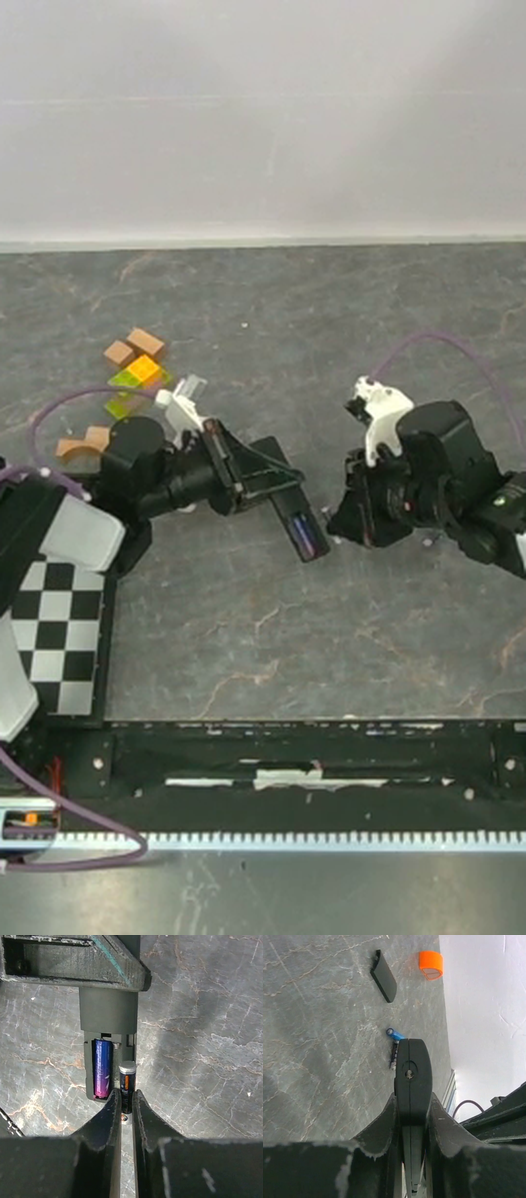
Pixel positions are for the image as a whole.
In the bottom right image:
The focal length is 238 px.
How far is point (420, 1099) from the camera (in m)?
0.089
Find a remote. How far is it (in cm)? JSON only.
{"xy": [413, 1072], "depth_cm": 9.0}
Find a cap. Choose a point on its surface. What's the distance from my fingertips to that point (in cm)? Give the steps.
Where the fingertips would meet: at (415, 1097), depth ~ 14.9 cm
Cap: at (430, 964), depth ~ 44.8 cm
Ahead = object depth - fingertip depth = 44.8 - 14.9 = 29.9 cm
Right of the fingertips ~ 2.5 cm
Down from the fingertips ~ -21.3 cm
Total distance = sqrt(ahead**2 + right**2 + down**2) = sqrt(29.9**2 + 2.5**2 + (-21.3)**2) = 36.8 cm
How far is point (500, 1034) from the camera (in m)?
0.709
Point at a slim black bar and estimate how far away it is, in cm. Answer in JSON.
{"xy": [384, 983], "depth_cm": 29.6}
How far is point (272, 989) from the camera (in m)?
0.153
